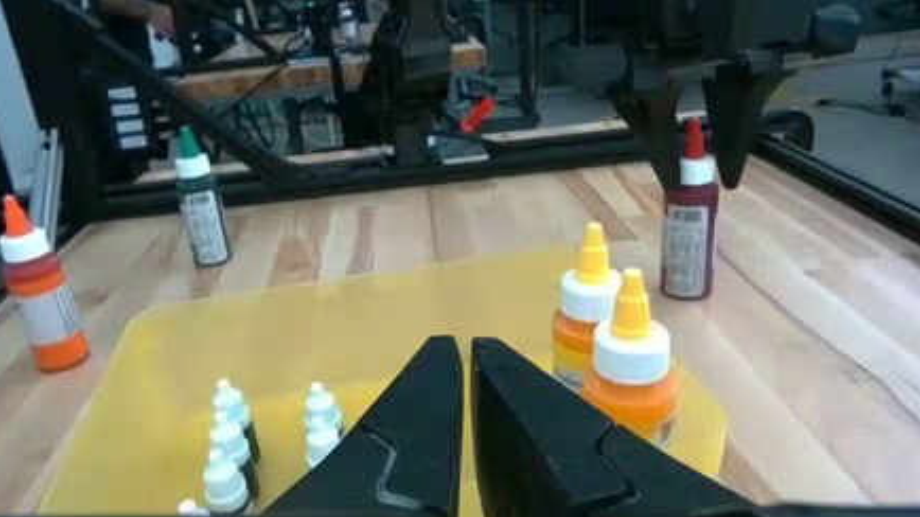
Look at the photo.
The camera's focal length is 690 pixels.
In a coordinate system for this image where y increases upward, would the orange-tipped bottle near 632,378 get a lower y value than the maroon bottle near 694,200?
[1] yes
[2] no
[1] yes
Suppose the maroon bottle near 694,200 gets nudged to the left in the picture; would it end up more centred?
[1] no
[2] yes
[2] yes
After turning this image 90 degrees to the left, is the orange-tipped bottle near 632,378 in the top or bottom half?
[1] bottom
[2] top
[2] top
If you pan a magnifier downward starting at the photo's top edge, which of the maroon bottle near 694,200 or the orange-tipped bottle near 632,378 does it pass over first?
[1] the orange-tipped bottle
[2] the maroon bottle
[2] the maroon bottle
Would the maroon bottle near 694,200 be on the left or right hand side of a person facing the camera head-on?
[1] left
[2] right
[1] left
